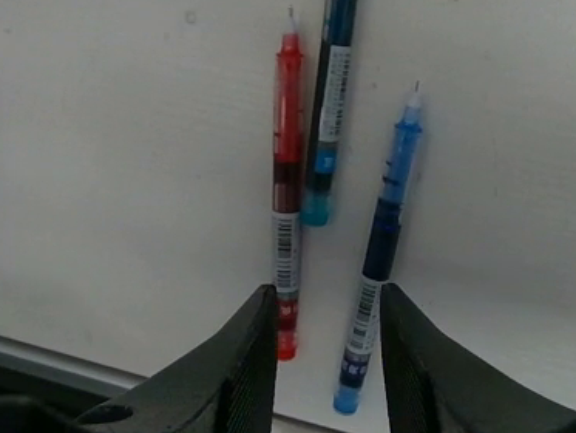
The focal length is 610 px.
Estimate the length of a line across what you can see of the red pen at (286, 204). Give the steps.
True size ≈ 12.4 cm
Endpoints: (283, 359), (290, 8)
Size in the image = sqrt((290 - 283)^2 + (359 - 8)^2) = 351 px
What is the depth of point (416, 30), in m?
0.183
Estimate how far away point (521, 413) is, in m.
0.075
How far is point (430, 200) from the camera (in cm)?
19.8
